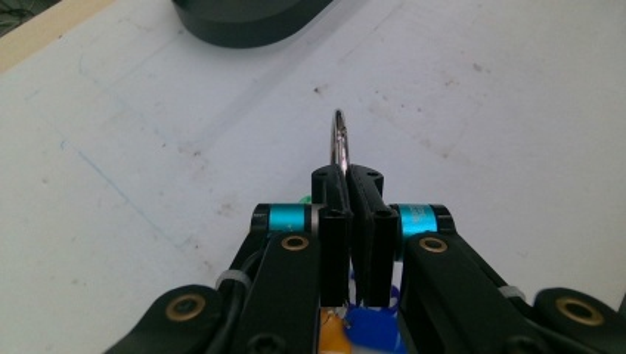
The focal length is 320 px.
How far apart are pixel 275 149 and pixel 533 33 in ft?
0.882

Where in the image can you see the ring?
[340,139]

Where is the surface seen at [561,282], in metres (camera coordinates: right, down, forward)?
(0.163, 0.069, 0.208)

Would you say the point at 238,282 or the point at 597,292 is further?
the point at 597,292

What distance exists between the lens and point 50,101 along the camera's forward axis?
0.939 feet

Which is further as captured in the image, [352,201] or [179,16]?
[179,16]

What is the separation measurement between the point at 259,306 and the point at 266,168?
19.9 cm

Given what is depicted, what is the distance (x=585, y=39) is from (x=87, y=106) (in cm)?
45.7

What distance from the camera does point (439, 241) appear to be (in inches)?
2.89

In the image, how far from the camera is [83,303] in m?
0.213

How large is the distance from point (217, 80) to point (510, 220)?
0.862 feet

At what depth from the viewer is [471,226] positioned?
0.739 ft

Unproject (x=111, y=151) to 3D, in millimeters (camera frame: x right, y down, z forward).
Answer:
(-166, -21, 262)

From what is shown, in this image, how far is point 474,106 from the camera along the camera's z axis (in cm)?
26.8

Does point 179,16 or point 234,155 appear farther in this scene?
point 179,16

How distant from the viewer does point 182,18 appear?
30.2 cm

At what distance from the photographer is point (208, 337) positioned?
0.172 ft

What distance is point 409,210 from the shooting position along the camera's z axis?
8.6 cm
